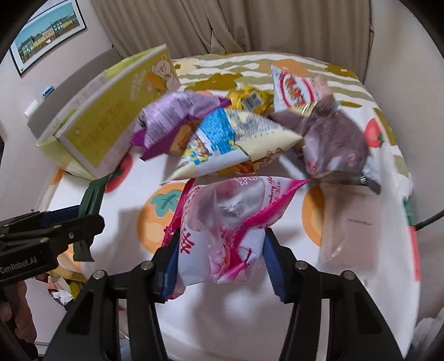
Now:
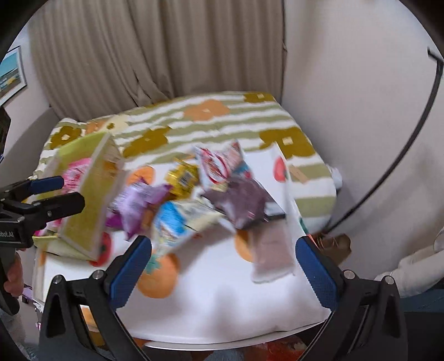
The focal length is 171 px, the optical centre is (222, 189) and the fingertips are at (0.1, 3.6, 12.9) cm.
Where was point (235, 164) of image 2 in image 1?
[323, 94]
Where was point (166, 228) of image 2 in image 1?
[200, 137]
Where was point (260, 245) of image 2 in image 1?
[342, 221]
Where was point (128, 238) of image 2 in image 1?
[144, 155]
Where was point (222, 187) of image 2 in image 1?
[305, 111]
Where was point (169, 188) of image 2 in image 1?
[223, 103]
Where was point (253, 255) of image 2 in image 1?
[326, 236]
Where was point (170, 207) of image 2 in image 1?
[218, 114]
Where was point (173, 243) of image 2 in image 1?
[203, 163]
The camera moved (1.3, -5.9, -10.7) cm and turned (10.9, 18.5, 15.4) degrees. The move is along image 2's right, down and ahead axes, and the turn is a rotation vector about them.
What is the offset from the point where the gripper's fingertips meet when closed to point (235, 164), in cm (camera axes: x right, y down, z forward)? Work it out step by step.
Same point in image 1: (323, 94)
Lens distortion: too large to triangulate
Estimated depth ≈ 32.1 cm
Right of the camera = (x - centre x) * depth / focal length = (235 - 222) * 32.1 / 171 = 2.4 cm
Down from the camera = (y - centre y) * depth / focal length = (164 - 189) * 32.1 / 171 = -4.7 cm
Offset = (right, down, depth) - fingertips = (2.4, -4.7, 32.1) - (0.1, 3.6, 12.9) = (2.3, -8.3, 19.2) cm
Between the fingers? no
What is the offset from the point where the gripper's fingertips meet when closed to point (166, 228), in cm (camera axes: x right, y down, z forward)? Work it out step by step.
Same point in image 1: (200, 137)
Lens distortion: small
With the camera's turn undone = (200, 137) rotated by (-10.9, -18.5, -15.4) degrees = (132, 183)
Disparity in y = 183 - 228 = -45 px
Pixels from centre = 183 - 189 = -6 px
Depth = (focal length * move down - pixels from centre * move ahead) / disparity = (171 * (-5.9) - (-6) * (-10.7)) / (-45) = (-1008.9 - 64.2) / (-45) = -1073.1 / (-45) = 23.8 cm
Right of the camera ≈ -8.3 cm
Down from the camera ≈ 5.8 cm
Offset = (right, down, depth) - fingertips = (-8.3, 5.8, 23.8) - (0.1, 3.6, 12.9) = (-8.4, 2.2, 10.9) cm
Between the fingers? no
